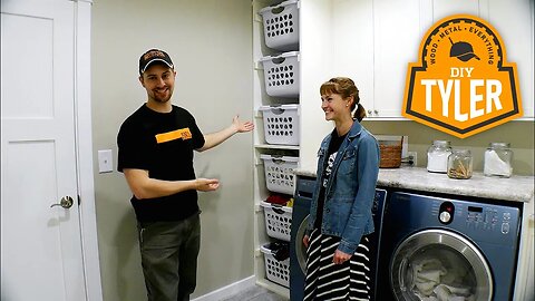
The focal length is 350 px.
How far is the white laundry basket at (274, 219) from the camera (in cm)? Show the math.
Edge pixels: (261, 202), (289, 241)
Actual size ≈ 36.2 cm
Apparent size = √((289 − 261)² + (241 − 202)²) = 48 px
Depth = focal length × actual size ÷ apparent size = 350 × 36.2 ÷ 48 = 264.0 cm
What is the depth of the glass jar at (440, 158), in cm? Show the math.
Edge pixels: (439, 140), (439, 173)
Actual size ≈ 20.0 cm
Apparent size = 173 − 140 = 33 px
Depth = focal length × actual size ÷ apparent size = 350 × 20.0 ÷ 33 = 212.1 cm
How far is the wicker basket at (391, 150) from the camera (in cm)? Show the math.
Edge pixels: (389, 135), (389, 168)
Actual size ≈ 21.0 cm
Apparent size = 168 − 135 = 33 px
Depth = focal length × actual size ÷ apparent size = 350 × 21.0 ÷ 33 = 222.7 cm
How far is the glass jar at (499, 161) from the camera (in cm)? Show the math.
Edge pixels: (497, 142), (497, 176)
Actual size ≈ 18.8 cm
Apparent size = 176 − 142 = 34 px
Depth = focal length × actual size ÷ apparent size = 350 × 18.8 ÷ 34 = 193.5 cm
